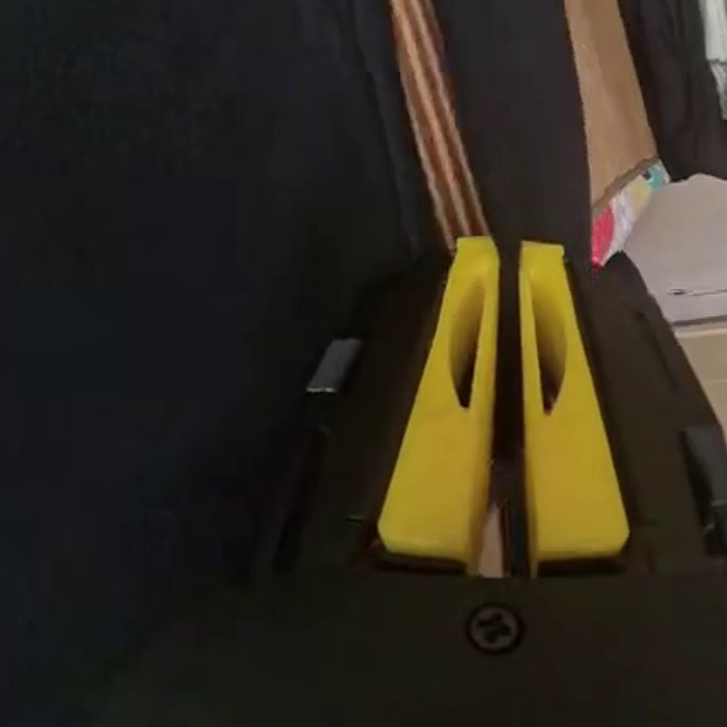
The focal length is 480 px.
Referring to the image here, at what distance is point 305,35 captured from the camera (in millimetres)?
145

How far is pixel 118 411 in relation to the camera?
0.113 metres

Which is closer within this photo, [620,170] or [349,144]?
[349,144]

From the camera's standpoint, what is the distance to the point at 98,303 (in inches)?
4.30

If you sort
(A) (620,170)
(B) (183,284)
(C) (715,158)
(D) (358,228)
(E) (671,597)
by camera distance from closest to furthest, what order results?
(E) (671,597)
(B) (183,284)
(D) (358,228)
(A) (620,170)
(C) (715,158)

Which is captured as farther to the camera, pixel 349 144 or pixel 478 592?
pixel 349 144

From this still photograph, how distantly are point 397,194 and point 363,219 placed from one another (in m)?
0.022

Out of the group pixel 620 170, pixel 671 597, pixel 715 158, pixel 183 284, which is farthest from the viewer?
pixel 715 158

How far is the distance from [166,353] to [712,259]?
2.781 metres

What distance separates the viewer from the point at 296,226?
14.9cm

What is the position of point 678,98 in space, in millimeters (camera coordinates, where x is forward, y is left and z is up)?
(542, -466, 397)

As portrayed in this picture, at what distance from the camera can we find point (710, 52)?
1.618 ft

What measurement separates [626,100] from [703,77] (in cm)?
18.1

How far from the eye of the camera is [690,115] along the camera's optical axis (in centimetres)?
54.7

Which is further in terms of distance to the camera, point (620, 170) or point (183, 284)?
point (620, 170)

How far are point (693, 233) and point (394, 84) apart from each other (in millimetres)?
2631

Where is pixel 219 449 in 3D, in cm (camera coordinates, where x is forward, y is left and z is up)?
(13.3, 3.9, -2.4)

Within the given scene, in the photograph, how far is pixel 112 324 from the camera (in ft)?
0.367

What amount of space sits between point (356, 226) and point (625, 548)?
13.4cm

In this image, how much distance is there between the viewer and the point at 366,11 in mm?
159

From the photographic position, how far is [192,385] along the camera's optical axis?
0.418ft

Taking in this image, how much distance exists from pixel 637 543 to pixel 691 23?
81.5 cm

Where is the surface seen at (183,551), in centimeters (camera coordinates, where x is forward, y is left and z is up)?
(12.3, 4.8, -4.9)
